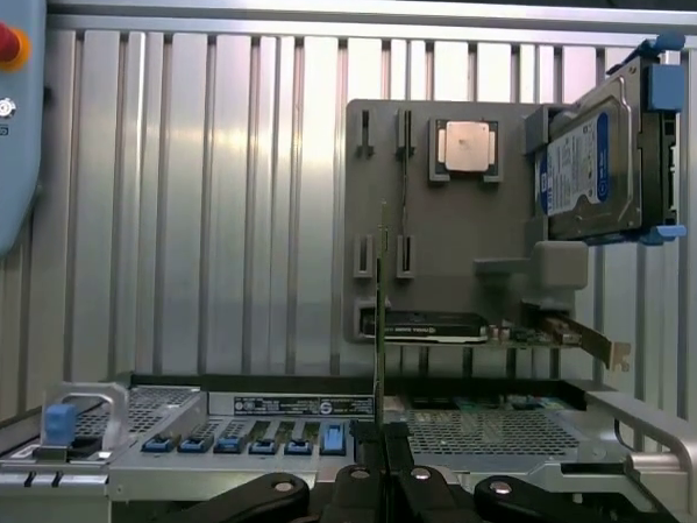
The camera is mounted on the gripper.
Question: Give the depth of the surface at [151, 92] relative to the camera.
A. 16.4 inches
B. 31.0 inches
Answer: A. 16.4 inches

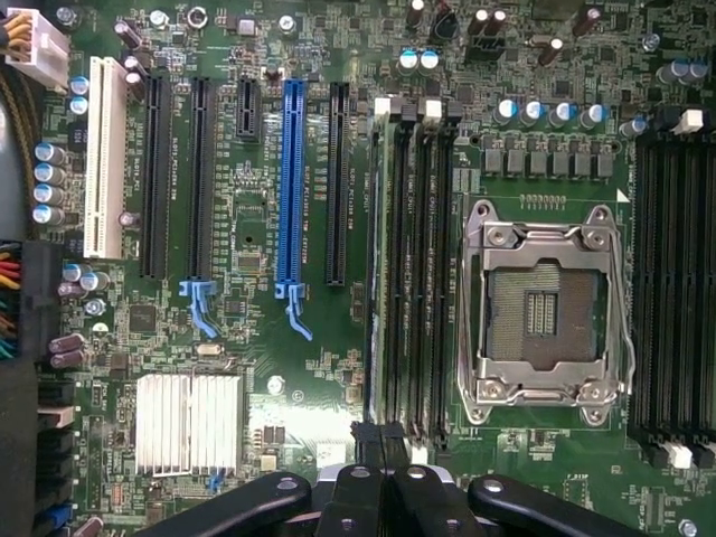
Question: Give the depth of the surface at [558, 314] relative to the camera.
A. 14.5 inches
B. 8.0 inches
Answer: B. 8.0 inches

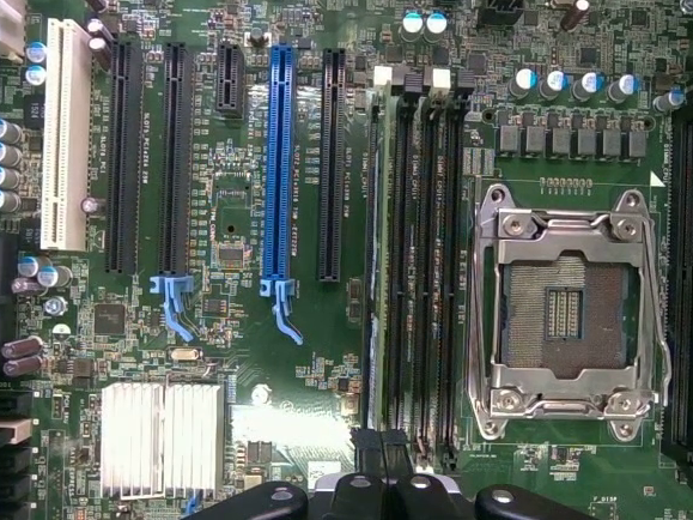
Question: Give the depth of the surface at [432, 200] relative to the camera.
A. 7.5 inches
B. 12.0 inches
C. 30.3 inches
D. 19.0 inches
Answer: A. 7.5 inches

